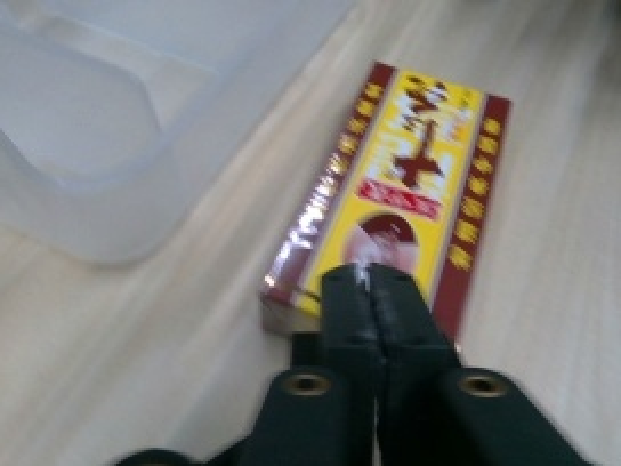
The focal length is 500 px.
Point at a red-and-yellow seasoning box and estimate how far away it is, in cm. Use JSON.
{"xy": [396, 209], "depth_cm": 16.3}
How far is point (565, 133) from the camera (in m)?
0.226
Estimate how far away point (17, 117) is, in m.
0.172
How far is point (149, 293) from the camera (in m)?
0.169
